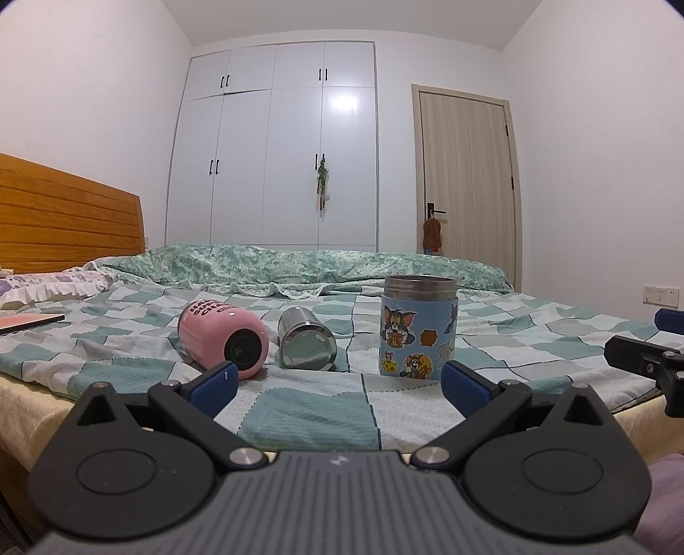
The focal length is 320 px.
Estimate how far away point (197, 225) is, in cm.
231.2
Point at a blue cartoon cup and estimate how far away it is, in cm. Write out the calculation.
Pixel: (419, 313)
Endpoints: (413, 378), (422, 276)
Apparent span = sqrt((422 - 413)^2 + (378 - 276)^2) = 102 px
True span ≈ 9.9 cm
Distance from the camera = focal length * true span / apparent span = 320 * 9.9 / 102 = 31.1 cm
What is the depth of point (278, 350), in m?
0.401
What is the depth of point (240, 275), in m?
1.194
